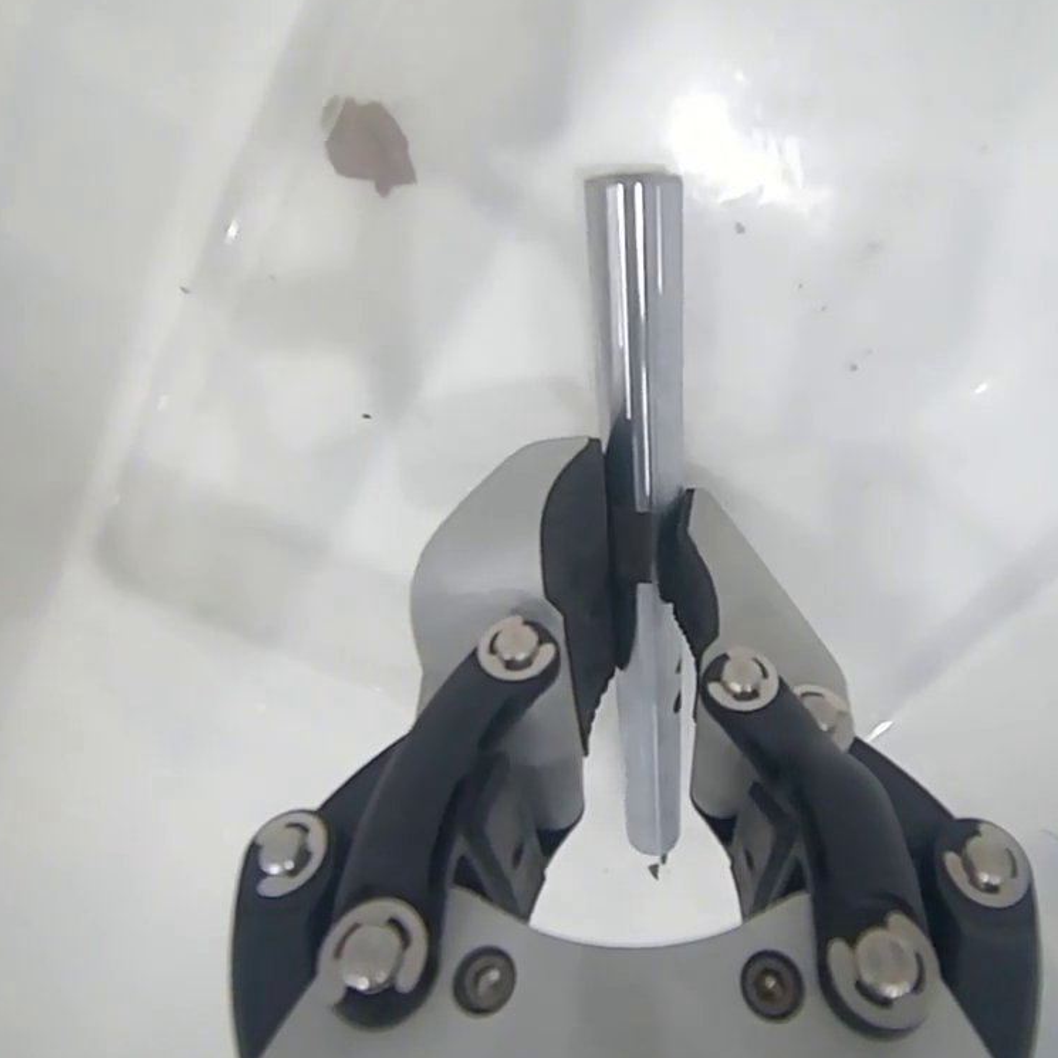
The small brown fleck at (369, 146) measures 1.2 centimetres across.
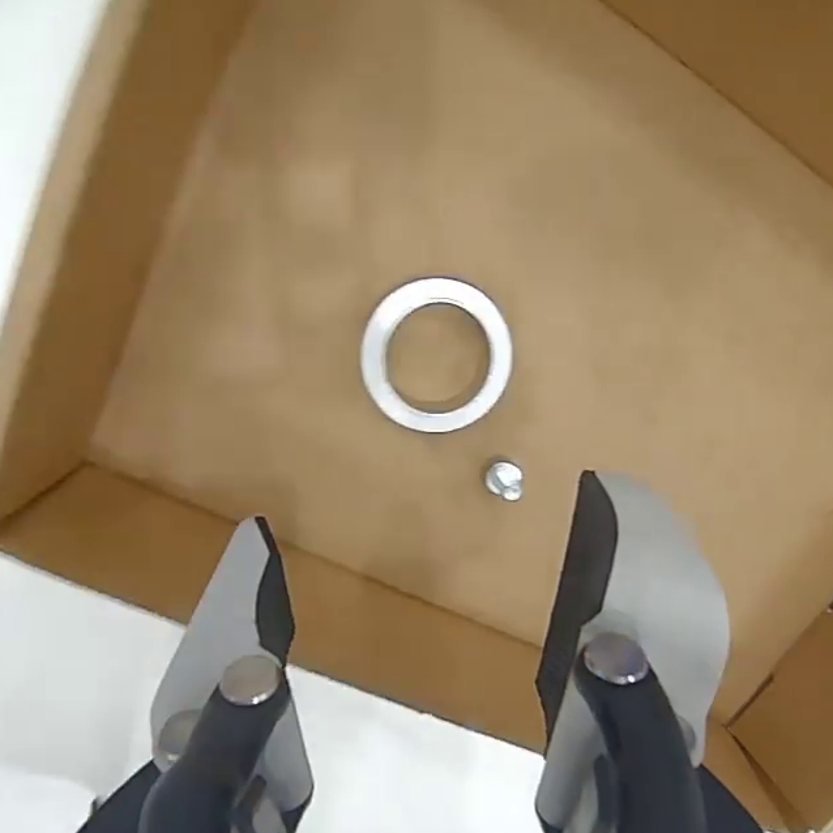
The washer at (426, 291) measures 5.2 centimetres across.
